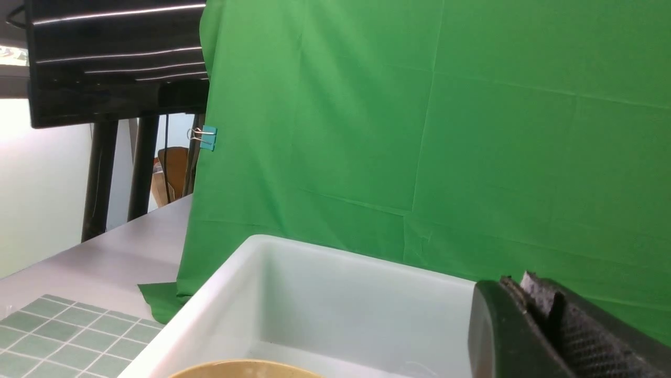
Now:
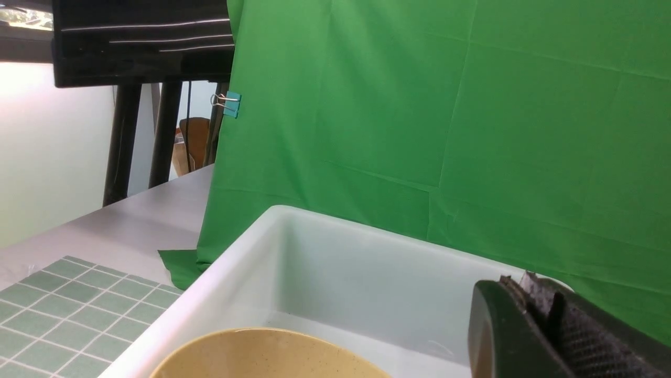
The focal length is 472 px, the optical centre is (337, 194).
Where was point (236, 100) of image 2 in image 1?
[212, 133]
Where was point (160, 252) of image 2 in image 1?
[140, 286]
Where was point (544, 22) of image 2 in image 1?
[502, 52]
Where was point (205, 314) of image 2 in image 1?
[184, 349]
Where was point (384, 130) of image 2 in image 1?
[357, 158]
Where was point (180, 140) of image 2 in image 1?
[159, 170]
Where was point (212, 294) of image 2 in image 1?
[191, 328]
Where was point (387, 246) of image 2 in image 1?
[365, 270]
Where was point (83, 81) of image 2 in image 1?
[59, 120]
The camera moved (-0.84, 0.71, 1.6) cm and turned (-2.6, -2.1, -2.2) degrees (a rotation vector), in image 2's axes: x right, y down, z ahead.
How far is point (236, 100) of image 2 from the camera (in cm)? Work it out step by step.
Match in image 1: (212, 133)
Lens distortion: small
Without the rotation = (212, 133) rotated by (2.6, 2.1, 2.2) degrees = (232, 107)
Parallax in y = 107 − 100 = 7 px, too small to triangulate
Depth by eye ≈ 61.5 cm
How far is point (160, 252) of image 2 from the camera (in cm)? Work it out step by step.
Match in image 1: (140, 286)
Lens distortion: small
Without the rotation = (140, 286) rotated by (2.6, 2.1, 2.2) degrees = (158, 256)
Parallax in y = 256 − 252 = 4 px, too small to triangulate
Depth by eye ≈ 69.0 cm
